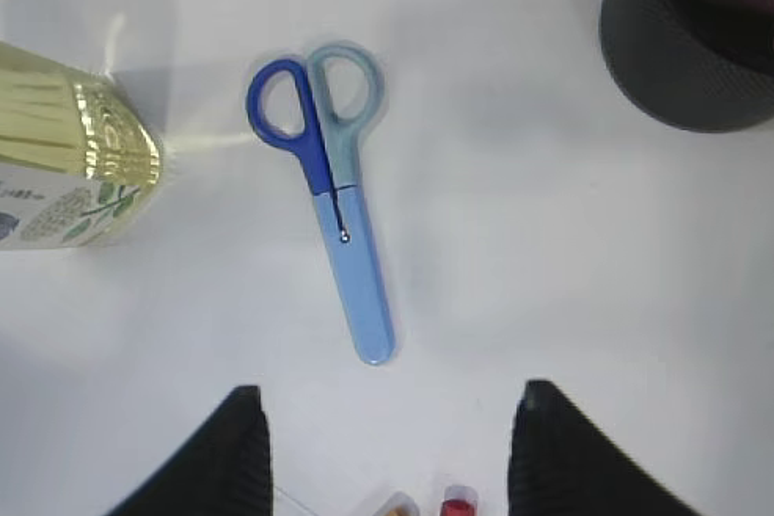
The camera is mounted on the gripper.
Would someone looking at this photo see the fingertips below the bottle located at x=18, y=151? Yes.
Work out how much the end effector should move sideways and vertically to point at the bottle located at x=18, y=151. 10.1 cm to the left, 0.6 cm up.
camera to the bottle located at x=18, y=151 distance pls 21.9 cm.
